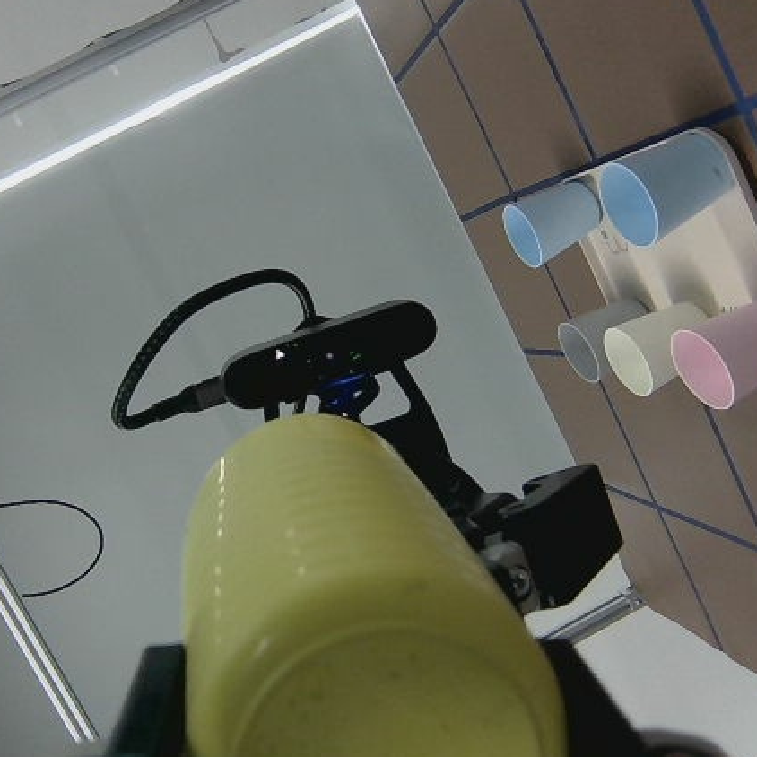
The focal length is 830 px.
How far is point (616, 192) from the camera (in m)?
0.719
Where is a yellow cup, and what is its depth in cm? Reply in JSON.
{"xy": [370, 675], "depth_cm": 11.3}
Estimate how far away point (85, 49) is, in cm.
127.2
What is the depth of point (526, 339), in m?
1.328
